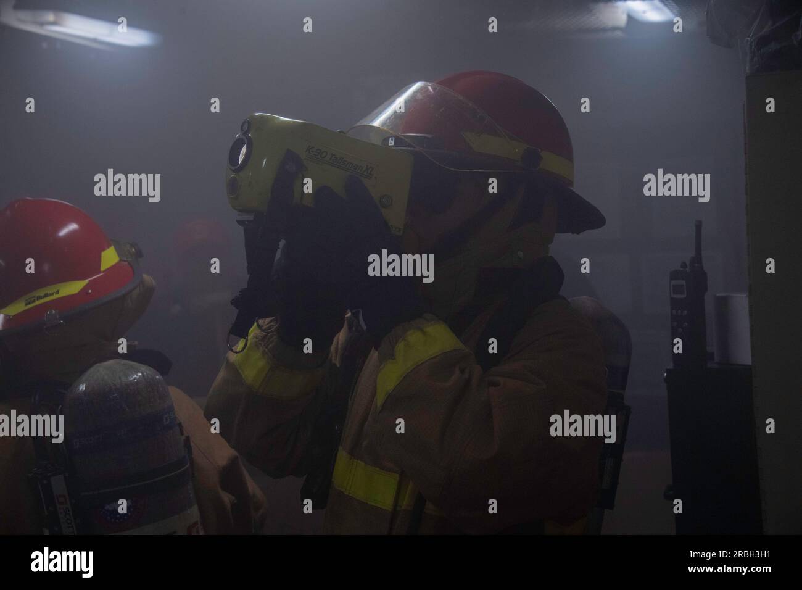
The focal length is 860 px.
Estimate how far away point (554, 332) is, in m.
1.176
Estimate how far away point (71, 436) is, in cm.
126.3
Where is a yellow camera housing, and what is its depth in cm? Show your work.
Position in the image: (317, 163)
Edges: (229, 154), (409, 178)
Apparent size = √((409 − 229)² + (178 − 154)²) = 182 px
True size ≈ 24.7 cm
Distance from the camera = focal length × true size / apparent size = 860 × 24.7 / 182 = 116.7 cm
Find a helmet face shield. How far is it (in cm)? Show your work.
Position in the image: (445, 130)
Edges: (371, 112), (538, 157)
Apparent size = √((538 − 371)² + (157 − 112)²) = 173 px
True size ≈ 26.3 cm
Distance from the camera = focal length × true size / apparent size = 860 × 26.3 / 173 = 130.7 cm
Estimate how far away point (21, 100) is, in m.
1.805
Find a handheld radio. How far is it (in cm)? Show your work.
Position in the image: (690, 308)
Edges: (688, 368), (698, 220)
Apparent size = √((698 − 688)² + (368 − 220)²) = 148 px
True size ≈ 27.9 cm
Distance from the camera = focal length × true size / apparent size = 860 × 27.9 / 148 = 162.1 cm
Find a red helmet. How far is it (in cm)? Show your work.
Position in the image: (486, 133)
Edges: (392, 97), (604, 218)
Apparent size = √((604 − 392)² + (218 − 97)²) = 244 px
True size ≈ 37.9 cm
Distance from the camera = focal length × true size / apparent size = 860 × 37.9 / 244 = 133.6 cm
